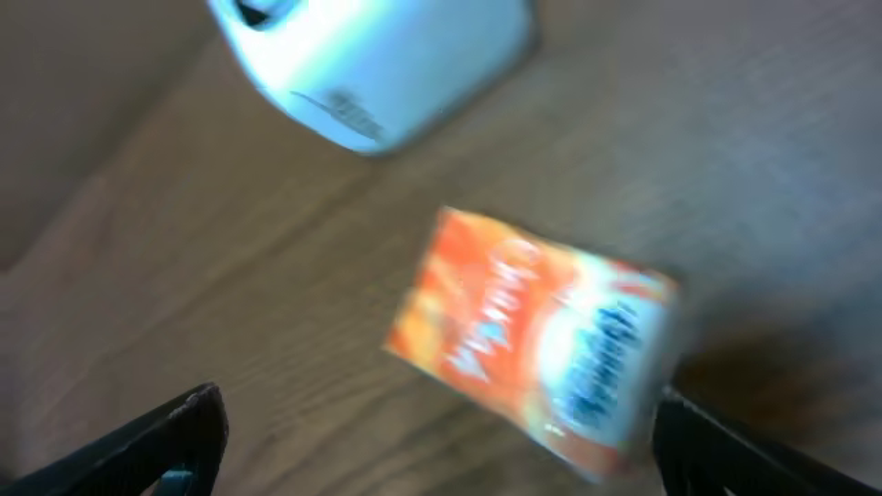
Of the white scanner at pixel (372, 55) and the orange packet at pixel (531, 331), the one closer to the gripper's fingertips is the orange packet.
